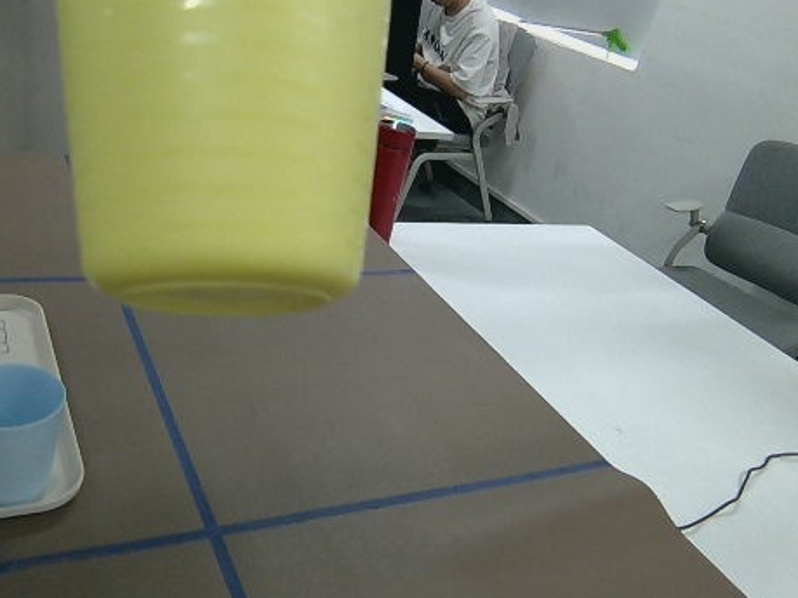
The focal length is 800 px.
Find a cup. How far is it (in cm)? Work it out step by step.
Location: (6, 407)
Endpoints: (3, 366), (20, 502)
Size in the image = √((20 - 3)² + (502 - 366)²) = 137 px
Actual size ≈ 9.8 cm
Distance = focal length · actual size / size in the image = 800 · 9.8 / 137 = 57.2 cm
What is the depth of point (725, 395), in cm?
117.6
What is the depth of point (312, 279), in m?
0.176
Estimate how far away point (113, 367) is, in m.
0.759
